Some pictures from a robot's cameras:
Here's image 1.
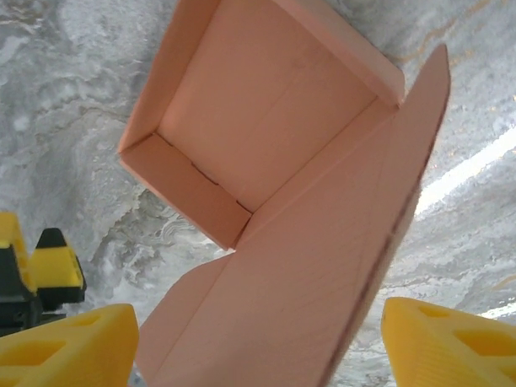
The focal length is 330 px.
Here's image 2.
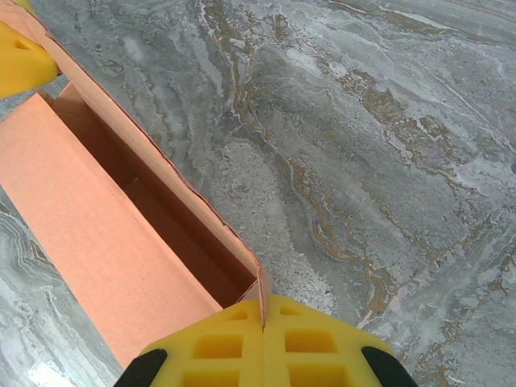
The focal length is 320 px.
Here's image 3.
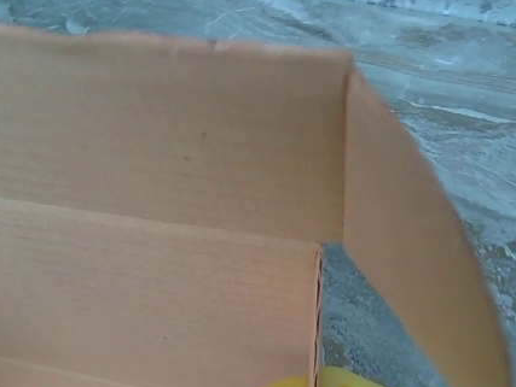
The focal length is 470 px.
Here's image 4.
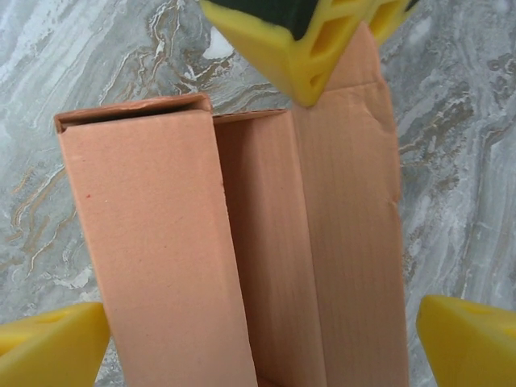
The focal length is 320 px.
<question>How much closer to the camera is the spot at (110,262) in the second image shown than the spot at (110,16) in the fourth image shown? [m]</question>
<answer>0.060 m.</answer>
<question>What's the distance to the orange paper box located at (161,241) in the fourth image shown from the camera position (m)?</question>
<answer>Approx. 0.088 m.</answer>
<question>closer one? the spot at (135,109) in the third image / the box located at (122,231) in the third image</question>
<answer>The spot at (135,109) in the third image.</answer>
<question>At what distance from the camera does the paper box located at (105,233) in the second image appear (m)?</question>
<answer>Approx. 0.121 m.</answer>
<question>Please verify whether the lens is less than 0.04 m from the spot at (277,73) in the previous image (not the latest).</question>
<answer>No.</answer>
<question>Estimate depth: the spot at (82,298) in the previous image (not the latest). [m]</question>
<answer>Approx. 0.124 m.</answer>
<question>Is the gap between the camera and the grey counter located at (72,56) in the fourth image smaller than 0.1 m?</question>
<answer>No.</answer>
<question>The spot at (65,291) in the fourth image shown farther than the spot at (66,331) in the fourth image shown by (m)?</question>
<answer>Approx. 0.104 m.</answer>
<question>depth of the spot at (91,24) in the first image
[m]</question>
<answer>Approx. 0.225 m.</answer>
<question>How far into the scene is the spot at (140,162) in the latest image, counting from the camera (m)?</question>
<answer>Approx. 0.083 m.</answer>
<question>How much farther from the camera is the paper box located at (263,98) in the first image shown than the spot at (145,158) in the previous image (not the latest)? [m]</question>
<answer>0.123 m.</answer>
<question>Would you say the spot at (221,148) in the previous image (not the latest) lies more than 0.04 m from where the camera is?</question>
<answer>Yes.</answer>
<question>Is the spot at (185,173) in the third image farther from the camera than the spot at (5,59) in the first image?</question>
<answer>No.</answer>
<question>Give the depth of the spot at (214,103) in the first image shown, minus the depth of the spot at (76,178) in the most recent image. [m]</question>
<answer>0.143 m.</answer>
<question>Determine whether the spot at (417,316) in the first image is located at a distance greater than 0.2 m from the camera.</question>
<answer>No.</answer>
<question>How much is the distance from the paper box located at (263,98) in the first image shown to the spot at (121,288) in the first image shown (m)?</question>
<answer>Approx. 0.353 m.</answer>
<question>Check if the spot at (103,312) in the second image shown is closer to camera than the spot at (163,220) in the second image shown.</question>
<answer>Yes.</answer>
